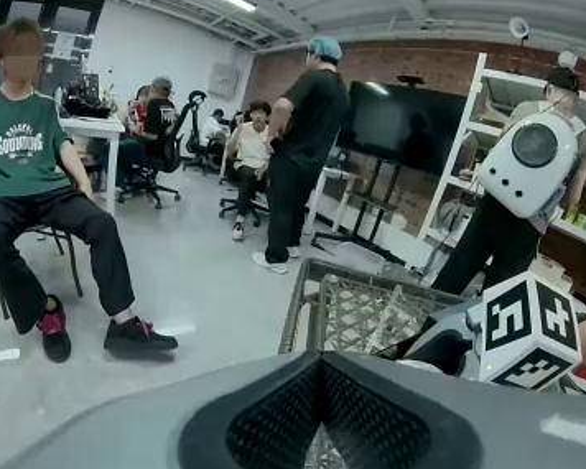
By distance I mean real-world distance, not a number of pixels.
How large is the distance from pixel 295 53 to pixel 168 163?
120.42 inches

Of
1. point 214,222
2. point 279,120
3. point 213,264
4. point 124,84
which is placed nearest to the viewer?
point 279,120

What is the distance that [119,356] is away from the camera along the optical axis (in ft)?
2.89

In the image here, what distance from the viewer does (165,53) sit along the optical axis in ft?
11.95

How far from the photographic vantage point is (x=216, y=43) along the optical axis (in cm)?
397.8

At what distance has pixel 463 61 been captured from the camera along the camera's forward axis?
186.6 centimetres

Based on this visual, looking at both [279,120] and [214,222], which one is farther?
[214,222]

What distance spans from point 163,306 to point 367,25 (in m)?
3.96

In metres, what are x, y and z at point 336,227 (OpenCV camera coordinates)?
(0.535, -0.082, 3.022)

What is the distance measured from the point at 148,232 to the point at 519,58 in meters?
3.63

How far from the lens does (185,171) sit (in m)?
3.93

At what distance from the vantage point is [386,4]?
2.19 metres

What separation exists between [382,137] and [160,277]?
84.11 inches

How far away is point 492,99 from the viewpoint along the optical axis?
163.6 centimetres

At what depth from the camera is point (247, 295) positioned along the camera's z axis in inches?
59.51

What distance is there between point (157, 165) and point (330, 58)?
180.3cm

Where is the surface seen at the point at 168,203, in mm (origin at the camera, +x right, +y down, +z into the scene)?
(-1325, -328, 2522)

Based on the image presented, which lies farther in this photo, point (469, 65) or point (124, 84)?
point (124, 84)

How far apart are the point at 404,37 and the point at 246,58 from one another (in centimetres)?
333.9

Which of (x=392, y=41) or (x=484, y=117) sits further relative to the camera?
(x=392, y=41)

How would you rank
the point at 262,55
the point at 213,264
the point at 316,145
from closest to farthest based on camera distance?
the point at 316,145, the point at 213,264, the point at 262,55

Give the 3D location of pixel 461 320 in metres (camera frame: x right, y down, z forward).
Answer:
(0.194, 0.101, 0.244)

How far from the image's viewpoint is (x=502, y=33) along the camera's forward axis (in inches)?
56.08
